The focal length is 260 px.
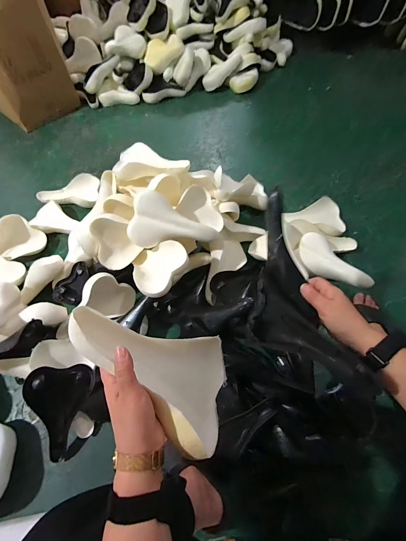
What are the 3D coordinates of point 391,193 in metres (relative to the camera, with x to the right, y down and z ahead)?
(0.814, -0.334, 1.102)

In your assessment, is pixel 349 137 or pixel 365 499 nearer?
pixel 365 499

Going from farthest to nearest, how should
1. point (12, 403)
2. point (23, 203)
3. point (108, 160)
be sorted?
point (108, 160)
point (23, 203)
point (12, 403)

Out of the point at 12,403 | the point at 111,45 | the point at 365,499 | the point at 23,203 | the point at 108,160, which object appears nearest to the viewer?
the point at 365,499

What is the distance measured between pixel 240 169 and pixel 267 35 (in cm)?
118.3

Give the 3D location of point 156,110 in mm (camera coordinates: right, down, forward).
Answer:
(-269, -919, 1468)

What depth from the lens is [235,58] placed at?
1.466 m

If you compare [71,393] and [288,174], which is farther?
[288,174]

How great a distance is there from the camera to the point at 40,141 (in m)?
1.342

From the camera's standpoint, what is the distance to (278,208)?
44.0 cm

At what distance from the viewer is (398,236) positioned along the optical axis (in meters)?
1.054

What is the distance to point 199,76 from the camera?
1.511 meters

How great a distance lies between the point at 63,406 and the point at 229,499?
45.3 cm

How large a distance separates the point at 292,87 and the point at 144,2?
0.933m

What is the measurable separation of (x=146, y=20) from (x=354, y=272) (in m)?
1.754

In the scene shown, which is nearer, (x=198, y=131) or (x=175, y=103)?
(x=198, y=131)

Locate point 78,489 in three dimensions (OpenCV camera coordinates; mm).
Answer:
(-311, 545, 636)

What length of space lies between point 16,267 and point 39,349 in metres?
0.437

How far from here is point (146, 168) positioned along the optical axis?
2.762ft

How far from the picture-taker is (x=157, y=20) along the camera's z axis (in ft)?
4.757

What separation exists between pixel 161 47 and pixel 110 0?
0.525 m

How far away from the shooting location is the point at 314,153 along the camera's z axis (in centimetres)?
124.2

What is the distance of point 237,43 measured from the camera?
1536mm
